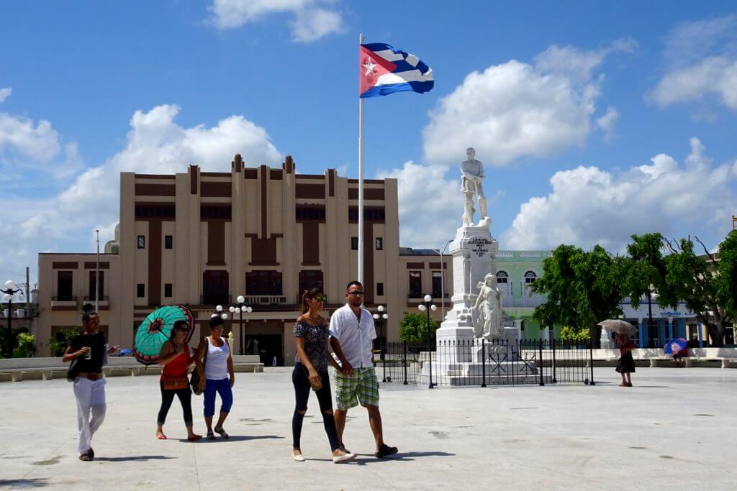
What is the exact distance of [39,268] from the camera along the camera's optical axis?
198ft

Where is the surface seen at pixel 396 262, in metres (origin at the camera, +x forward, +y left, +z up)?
(64.50, -2.28, -1.42)

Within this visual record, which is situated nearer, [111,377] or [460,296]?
[460,296]

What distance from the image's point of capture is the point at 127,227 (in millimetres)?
60000

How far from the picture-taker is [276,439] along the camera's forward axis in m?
10.5

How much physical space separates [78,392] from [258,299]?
52283 mm

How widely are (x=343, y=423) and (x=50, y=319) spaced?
57.2 meters

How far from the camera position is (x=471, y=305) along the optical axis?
23.8 metres

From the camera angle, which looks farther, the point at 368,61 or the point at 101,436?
the point at 368,61

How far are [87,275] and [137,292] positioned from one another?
4168 mm

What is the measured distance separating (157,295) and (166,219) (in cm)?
594

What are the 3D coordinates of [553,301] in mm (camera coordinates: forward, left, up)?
(57312, -13529, -4098)

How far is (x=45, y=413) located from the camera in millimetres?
15523

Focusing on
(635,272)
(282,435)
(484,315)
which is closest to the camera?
(282,435)

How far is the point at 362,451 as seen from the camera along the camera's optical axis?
9.31 metres

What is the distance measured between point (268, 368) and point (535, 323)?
36.4 m

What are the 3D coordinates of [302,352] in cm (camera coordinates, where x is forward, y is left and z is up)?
(826, 69, -113)

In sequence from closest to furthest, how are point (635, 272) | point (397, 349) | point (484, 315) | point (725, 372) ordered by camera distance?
point (484, 315) → point (725, 372) → point (635, 272) → point (397, 349)

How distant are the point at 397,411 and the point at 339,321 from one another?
21.2ft

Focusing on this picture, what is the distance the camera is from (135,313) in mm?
60156

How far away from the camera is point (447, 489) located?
22.7 ft

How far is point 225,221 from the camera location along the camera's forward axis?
202ft
